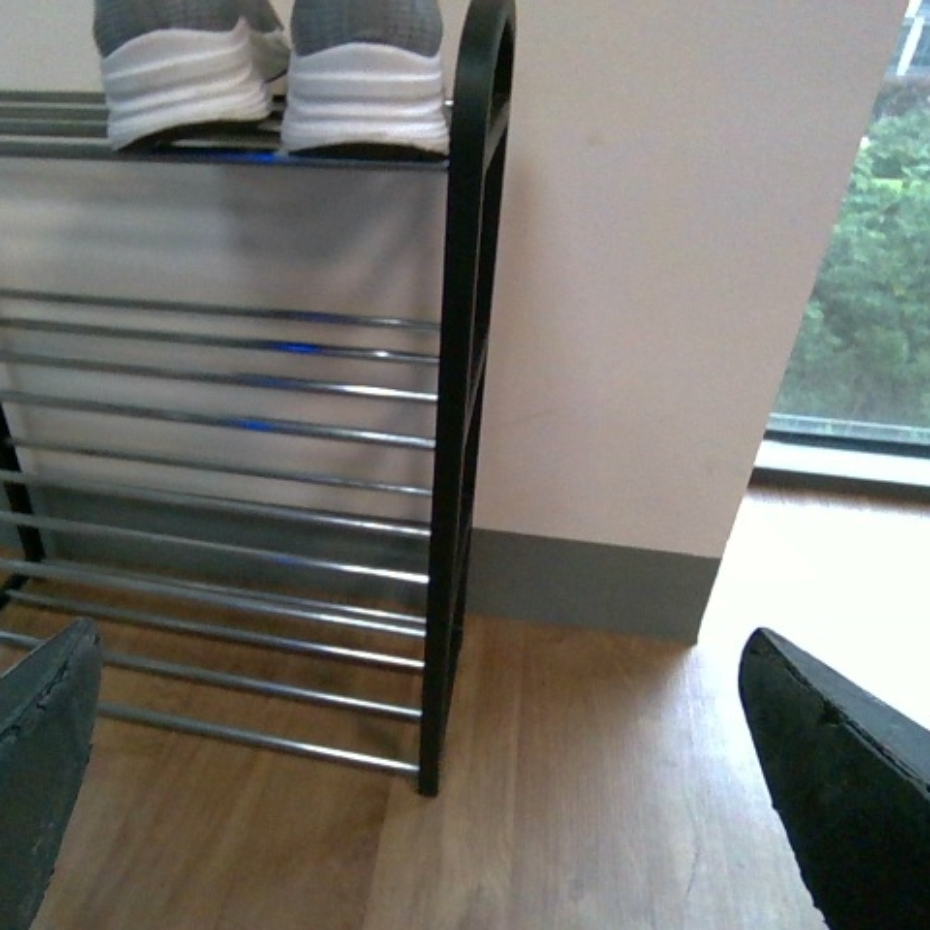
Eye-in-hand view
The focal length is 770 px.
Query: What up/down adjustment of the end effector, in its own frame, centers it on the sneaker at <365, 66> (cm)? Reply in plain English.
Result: In the gripper frame, the vertical correction needed to align with the sneaker at <365, 66> is 5.5 cm up.
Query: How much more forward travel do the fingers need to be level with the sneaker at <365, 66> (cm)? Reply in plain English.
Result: Counting only the direction the gripper points, the sneaker at <365, 66> is ahead of the jaw tips by 33.9 cm.
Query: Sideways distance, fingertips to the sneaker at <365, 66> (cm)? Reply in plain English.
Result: The arm's lateral step to align the jaws with the sneaker at <365, 66> is 0.6 cm to the left.
